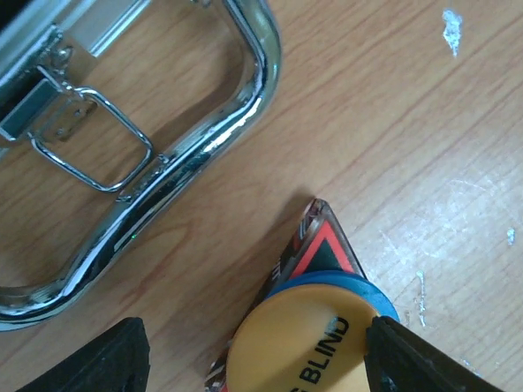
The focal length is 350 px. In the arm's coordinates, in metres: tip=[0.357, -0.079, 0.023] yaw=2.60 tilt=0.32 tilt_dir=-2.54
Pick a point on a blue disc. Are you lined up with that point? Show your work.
Blue disc: pixel (349, 281)
Where the gripper would land: (255, 339)
Error right in the image ≈ 0.026 m
Error up in the image ≈ 0.015 m
Image right, in the arm's axes = (cos(yaw), sin(yaw)) = (cos(2.60), sin(2.60)) = (-0.857, 0.516)
Image up, in the arm's axes = (-sin(yaw), cos(yaw)) = (-0.516, -0.857)
Move = error right * image right + error up * image up = 0.026 * (-0.857, 0.516) + 0.015 * (-0.516, -0.857) = (-0.030, 0.001) m
New position = tip + move = (0.357, -0.079) + (-0.030, 0.001) = (0.327, -0.078) m
Length of the move = sqrt((-0.030)^2 + 0.001^2) = 0.030 m
Lined up (within 0.02 m)? 0.030 >= 0.02, so no
